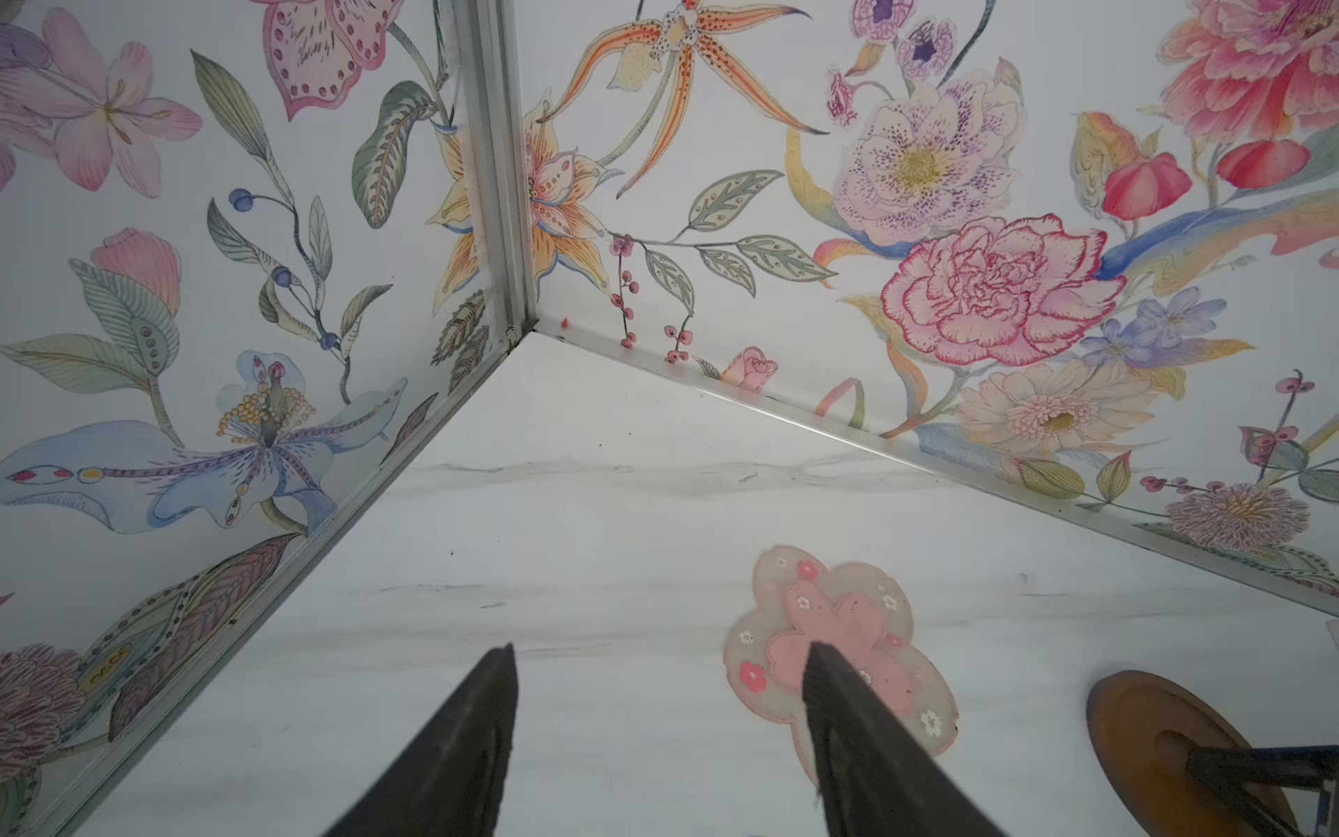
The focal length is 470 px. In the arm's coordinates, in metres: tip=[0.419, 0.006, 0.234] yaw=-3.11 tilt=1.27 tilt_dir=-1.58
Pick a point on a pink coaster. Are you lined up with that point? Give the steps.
Pink coaster: at (844, 605)
Going straight down, the gripper lands at: (606, 828)
Offset right in the picture ≈ 0.166 m
Offset up in the picture ≈ 0.122 m
Picture right, in the arm's axes = (cos(yaw), sin(yaw)) = (cos(-3.11), sin(-3.11)) = (-1.000, -0.032)
Picture up, in the arm's axes = (-sin(yaw), cos(yaw)) = (0.032, -1.000)
Move = offset right × picture right + offset up × picture up = 0.166 × (-1.000, -0.032) + 0.122 × (0.032, -1.000) = (-0.162, -0.127) m
New position = tip + move = (0.419, 0.006) + (-0.162, -0.127) = (0.257, -0.121) m
Distance to move = √((-0.162)² + (-0.127)²) = 0.206 m
Lined up (within 0.02 m)? 0.206 ≥ 0.02, so no
